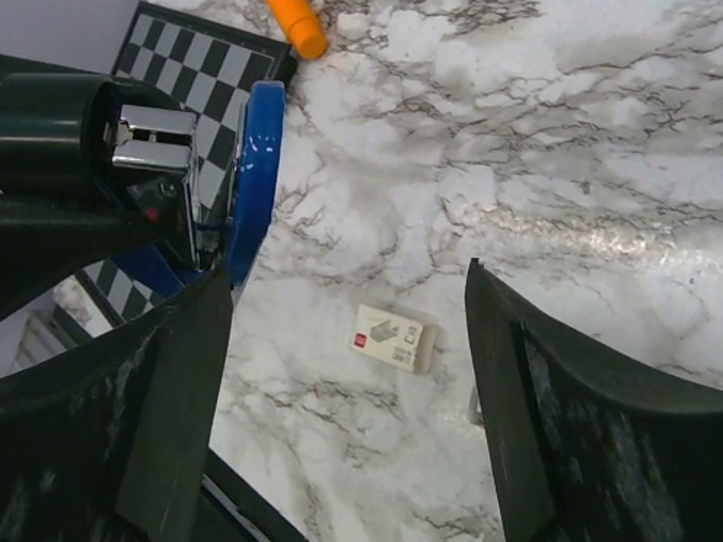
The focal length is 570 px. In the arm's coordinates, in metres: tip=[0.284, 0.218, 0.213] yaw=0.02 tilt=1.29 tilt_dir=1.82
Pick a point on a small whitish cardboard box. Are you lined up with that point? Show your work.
Small whitish cardboard box: pixel (388, 337)
Where the gripper would land if lowered straight down: (600, 343)
Gap right in the picture ≈ -0.124 m
Gap up in the picture ≈ 0.012 m
Picture right, in the arm's axes = (cos(yaw), sin(yaw)) = (cos(0.02), sin(0.02)) = (1.000, 0.020)
Picture up, in the arm's axes = (-sin(yaw), cos(yaw)) = (-0.020, 1.000)
Move = gap right × picture right + gap up × picture up = -0.124 × (1.000, 0.020) + 0.012 × (-0.020, 1.000) = (-0.124, 0.010) m
Target = tip + move = (0.284, 0.218) + (-0.124, 0.010) = (0.160, 0.228) m
Distance to move = √((-0.124)² + 0.010²) = 0.124 m
Lined up (within 0.02 m)? 0.124 ≥ 0.02, so no
